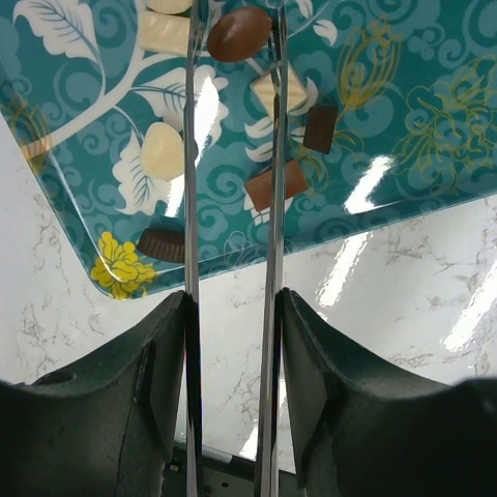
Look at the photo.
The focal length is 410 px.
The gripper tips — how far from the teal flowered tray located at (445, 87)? 19.1 cm in a straight line.
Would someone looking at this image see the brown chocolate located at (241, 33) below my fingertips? No.
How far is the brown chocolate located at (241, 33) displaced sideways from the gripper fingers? 0.4 cm right, approximately.
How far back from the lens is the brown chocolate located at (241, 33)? Around 20.5 cm.
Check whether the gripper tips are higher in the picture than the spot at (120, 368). Yes.
